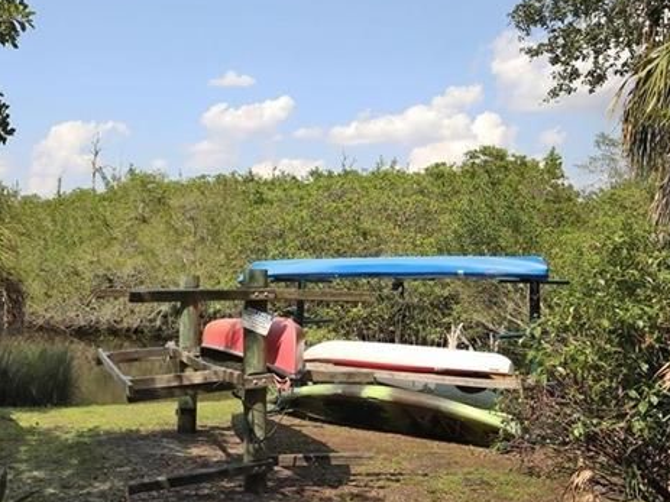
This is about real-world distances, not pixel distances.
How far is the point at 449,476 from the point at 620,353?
261cm

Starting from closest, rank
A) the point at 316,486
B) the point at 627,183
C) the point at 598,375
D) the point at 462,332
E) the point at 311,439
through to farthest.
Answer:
the point at 598,375
the point at 316,486
the point at 311,439
the point at 462,332
the point at 627,183

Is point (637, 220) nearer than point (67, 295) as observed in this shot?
Yes

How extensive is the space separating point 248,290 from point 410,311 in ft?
25.3

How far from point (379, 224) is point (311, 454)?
1146 cm

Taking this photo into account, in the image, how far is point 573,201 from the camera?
69.0ft

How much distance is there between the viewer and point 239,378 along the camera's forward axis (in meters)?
7.31

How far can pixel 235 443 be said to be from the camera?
9.47 metres

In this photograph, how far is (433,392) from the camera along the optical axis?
10.2 metres

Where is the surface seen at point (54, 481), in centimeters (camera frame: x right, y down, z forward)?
(-241, 199, 737)

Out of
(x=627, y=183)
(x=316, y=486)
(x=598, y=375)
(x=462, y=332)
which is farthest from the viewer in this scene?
(x=627, y=183)

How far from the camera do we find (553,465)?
712cm

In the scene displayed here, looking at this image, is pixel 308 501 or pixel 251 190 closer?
pixel 308 501

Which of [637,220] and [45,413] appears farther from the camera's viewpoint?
[45,413]

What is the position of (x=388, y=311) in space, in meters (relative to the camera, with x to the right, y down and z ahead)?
(0.80, 0.98, 14.54)

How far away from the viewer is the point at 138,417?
433 inches

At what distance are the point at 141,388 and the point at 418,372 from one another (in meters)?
4.10

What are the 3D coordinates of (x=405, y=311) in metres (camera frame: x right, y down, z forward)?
(1.07, 0.98, 14.54)

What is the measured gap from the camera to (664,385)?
18.8 ft

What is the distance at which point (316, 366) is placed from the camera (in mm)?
11055

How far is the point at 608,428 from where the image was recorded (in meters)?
6.01

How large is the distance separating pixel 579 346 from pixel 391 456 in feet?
11.3

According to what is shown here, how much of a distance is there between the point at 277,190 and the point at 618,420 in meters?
19.6
